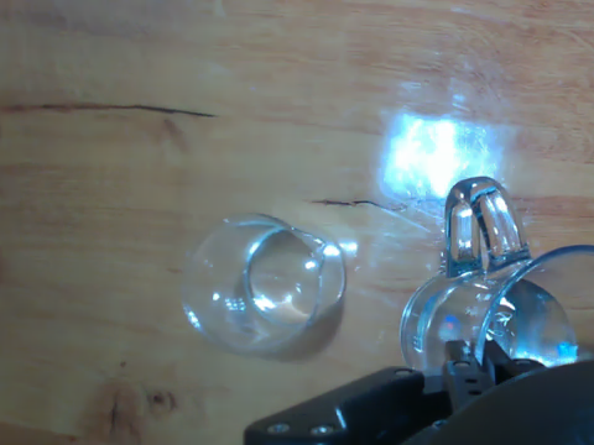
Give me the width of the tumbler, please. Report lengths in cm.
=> 13.4 centimetres
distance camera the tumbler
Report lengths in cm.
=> 45.4 centimetres
